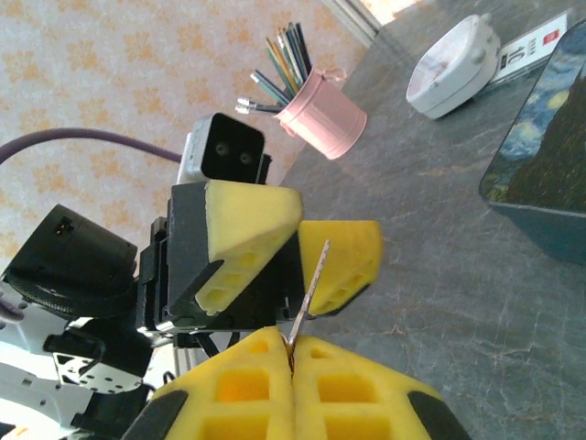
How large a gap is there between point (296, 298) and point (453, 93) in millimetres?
277

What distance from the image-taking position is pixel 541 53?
0.315 m

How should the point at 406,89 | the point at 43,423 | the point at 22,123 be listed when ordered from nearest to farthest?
the point at 43,423 < the point at 406,89 < the point at 22,123

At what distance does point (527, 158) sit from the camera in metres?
0.191

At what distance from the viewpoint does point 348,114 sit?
526 mm

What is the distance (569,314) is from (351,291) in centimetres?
13.0

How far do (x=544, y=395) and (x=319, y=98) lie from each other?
41.7 centimetres

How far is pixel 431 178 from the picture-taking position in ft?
1.183

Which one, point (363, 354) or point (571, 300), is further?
point (363, 354)

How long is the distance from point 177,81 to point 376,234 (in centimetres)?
62.2

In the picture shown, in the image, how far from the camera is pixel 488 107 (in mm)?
348

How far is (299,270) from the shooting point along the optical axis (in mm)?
211

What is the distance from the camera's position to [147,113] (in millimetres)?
666

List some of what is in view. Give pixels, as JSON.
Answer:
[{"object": "key", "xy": [317, 273]}]

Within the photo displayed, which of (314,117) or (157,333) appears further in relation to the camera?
(314,117)

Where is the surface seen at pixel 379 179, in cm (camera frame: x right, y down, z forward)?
(10.0, -4.6, 43.5)

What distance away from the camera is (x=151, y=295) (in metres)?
0.176

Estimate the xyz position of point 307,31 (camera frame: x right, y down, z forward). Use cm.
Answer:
(2.2, -38.6, 74.1)
